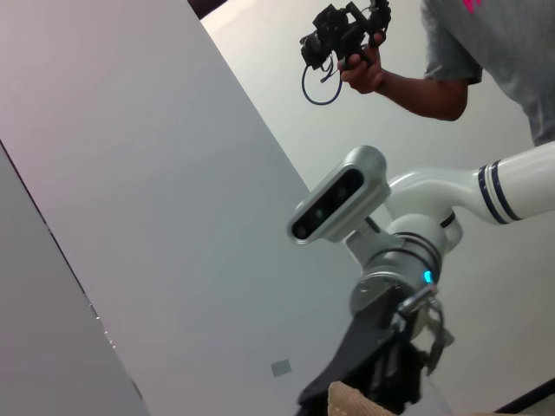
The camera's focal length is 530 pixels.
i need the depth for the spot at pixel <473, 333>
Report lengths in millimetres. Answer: 2117
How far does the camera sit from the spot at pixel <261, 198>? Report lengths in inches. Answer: 35.0
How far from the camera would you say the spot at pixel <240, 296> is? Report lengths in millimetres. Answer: 839
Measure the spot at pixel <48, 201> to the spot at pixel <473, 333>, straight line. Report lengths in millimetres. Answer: 1793
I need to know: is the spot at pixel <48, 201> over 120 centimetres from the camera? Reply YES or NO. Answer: NO
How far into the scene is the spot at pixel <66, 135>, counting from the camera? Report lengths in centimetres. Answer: 87.0
